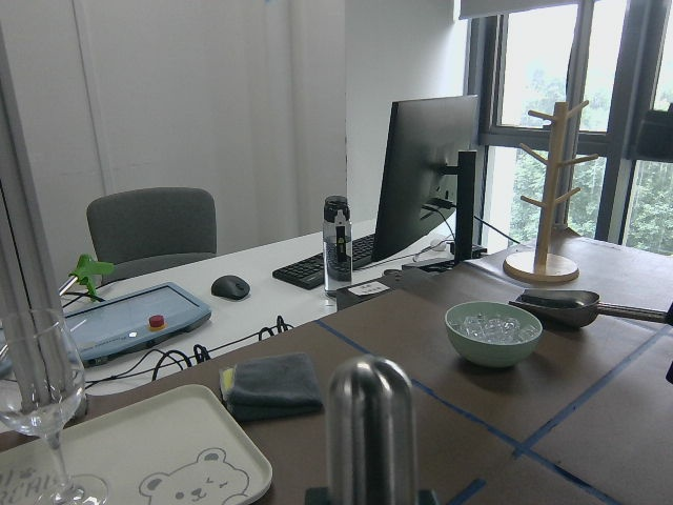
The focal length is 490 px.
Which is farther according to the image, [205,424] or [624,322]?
[624,322]

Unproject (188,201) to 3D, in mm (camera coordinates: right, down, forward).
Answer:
(-557, -203, 1837)

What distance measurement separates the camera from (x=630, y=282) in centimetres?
96.7

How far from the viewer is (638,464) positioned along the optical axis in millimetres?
514

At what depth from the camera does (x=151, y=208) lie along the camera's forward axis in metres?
1.794

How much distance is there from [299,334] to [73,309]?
23.40 inches

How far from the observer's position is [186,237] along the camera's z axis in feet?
6.108

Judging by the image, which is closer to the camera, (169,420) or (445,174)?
(169,420)

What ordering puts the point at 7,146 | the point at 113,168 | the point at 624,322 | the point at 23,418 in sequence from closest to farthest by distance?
1. the point at 23,418
2. the point at 7,146
3. the point at 624,322
4. the point at 113,168

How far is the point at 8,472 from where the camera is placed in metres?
0.517

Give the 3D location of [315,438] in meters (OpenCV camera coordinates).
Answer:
(-0.024, 0.210, 0.563)

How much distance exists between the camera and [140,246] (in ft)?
5.928

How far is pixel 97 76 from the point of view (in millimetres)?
2210

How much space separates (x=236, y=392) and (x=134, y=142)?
2099mm

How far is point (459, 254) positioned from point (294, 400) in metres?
0.686

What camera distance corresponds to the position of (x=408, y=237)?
1.083 meters

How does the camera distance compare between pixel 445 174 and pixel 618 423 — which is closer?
pixel 618 423

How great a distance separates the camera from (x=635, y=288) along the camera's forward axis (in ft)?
3.082

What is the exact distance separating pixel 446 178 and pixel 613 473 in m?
0.801

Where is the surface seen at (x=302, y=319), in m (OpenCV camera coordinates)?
(-0.076, 0.140, 1.074)

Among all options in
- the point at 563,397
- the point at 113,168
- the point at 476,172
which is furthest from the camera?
the point at 113,168

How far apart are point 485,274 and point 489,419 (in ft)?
1.572

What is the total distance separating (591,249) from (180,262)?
4.451 ft
